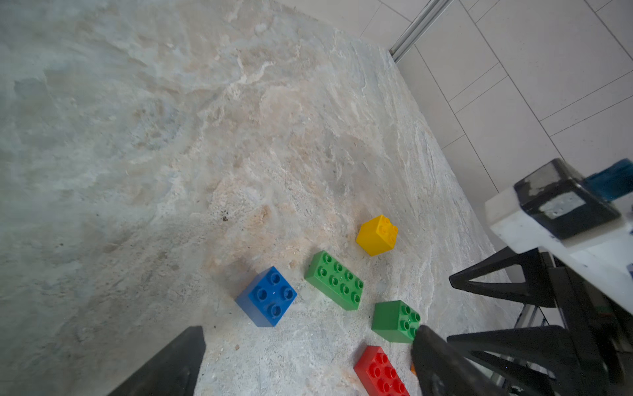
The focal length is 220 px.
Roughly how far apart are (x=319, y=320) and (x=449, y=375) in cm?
17.1

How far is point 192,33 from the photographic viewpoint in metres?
0.277

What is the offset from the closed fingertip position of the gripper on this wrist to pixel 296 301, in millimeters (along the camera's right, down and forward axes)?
(-11, 36, 125)

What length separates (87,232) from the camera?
157 millimetres

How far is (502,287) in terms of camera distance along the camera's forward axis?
0.751 feet

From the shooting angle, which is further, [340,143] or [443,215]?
[443,215]

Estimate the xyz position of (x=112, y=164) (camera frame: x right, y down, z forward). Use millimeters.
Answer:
(-159, -33, 181)

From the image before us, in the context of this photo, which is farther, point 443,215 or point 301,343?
point 443,215

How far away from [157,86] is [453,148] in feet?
2.198

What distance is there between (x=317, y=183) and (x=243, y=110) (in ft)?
0.419

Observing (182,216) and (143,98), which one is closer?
(182,216)

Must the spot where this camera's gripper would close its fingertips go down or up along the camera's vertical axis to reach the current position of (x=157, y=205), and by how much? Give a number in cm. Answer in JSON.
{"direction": "up", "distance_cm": 5.3}

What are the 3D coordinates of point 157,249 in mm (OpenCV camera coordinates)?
(-119, 30, 176)

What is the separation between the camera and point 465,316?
36.0cm

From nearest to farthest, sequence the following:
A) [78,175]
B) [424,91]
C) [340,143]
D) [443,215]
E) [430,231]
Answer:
[78,175] < [340,143] < [430,231] < [443,215] < [424,91]

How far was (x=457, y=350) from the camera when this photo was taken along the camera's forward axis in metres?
0.210

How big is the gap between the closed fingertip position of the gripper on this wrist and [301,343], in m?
0.131

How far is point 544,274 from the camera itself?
0.684 feet

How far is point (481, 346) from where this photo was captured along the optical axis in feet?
0.630

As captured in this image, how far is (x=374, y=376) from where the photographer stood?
21.3cm

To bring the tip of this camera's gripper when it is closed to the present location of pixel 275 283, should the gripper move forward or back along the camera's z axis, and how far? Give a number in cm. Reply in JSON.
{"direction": "forward", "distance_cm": 7.6}

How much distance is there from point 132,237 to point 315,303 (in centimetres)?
17.1

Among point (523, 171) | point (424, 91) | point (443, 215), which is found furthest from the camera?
point (424, 91)

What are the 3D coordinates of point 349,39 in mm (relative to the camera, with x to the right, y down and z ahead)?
(102, -376, 528)

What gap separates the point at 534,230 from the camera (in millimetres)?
151

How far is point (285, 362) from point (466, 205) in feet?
1.758

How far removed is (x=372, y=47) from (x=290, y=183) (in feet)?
1.736
